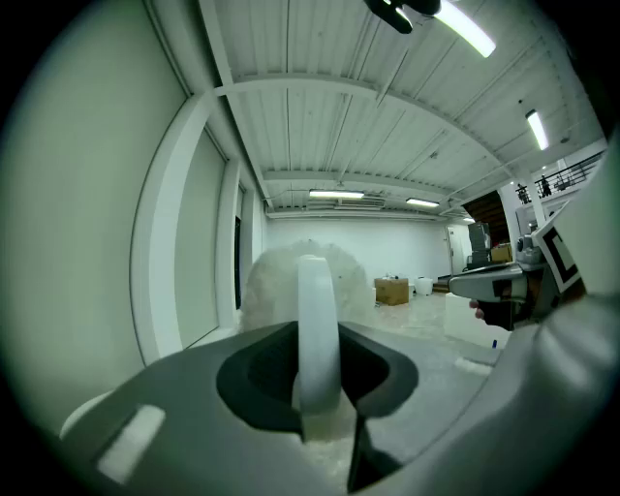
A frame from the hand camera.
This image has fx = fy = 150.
[INFO] depth gap the point at <428, 170> vs the point at <434, 326>: 0.6 m
[INFO] depth gap the point at <411, 172> vs the point at <220, 283>: 1.0 m
[INFO] depth gap the point at <310, 168> vs the point at <384, 123>: 1.0 m
